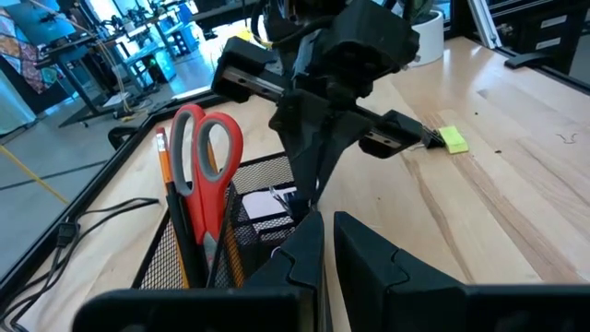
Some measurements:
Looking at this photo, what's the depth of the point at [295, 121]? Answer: 9.3 inches
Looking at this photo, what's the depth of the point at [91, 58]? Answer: 140.2 inches
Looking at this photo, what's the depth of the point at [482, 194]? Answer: 11.0 inches
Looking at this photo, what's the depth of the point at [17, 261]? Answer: 15.0 inches
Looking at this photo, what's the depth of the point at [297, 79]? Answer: 9.0 inches
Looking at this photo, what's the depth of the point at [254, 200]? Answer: 13.4 inches
